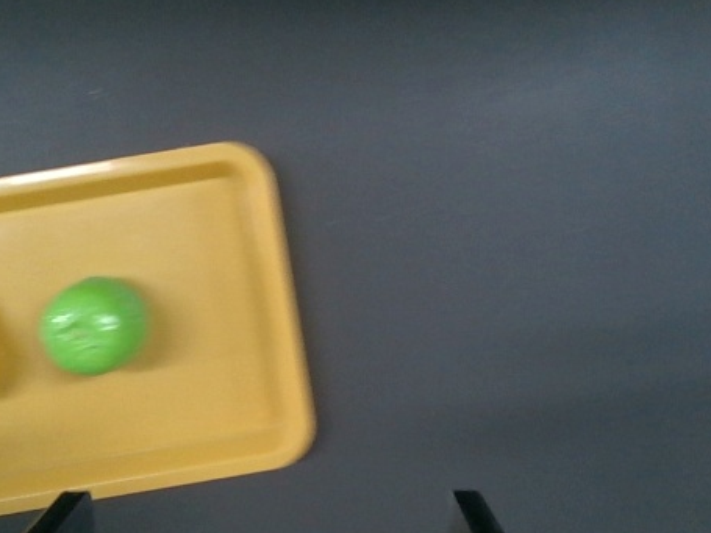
How wide does the apple at pixel (96, 324) measure? Answer in inches.

Close to 3.0 inches.

The tray at pixel (182, 222) to the apple at pixel (96, 324), how far? Answer in inches.

~4.3 inches

From this vantage point, how far off is the tray at pixel (182, 222)? Answer in inches.

Depth: 19.4 inches.

distance camera the apple at pixel (96, 324)
Answer in inches.

17.2 inches.

